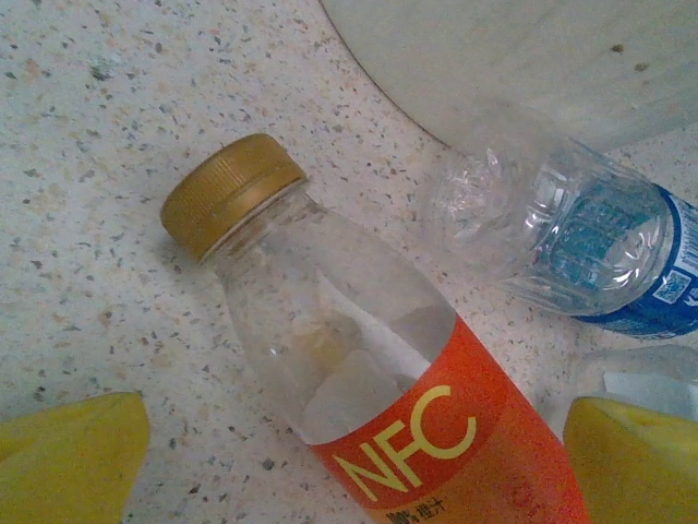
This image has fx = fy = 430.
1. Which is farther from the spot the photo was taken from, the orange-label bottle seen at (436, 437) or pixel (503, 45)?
pixel (503, 45)
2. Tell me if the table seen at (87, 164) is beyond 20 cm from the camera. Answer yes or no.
No.
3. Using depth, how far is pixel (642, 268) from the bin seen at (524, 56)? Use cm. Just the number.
9
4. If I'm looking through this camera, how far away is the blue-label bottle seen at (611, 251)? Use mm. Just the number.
151
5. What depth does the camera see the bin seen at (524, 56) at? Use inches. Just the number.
5
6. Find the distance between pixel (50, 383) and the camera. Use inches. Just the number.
4
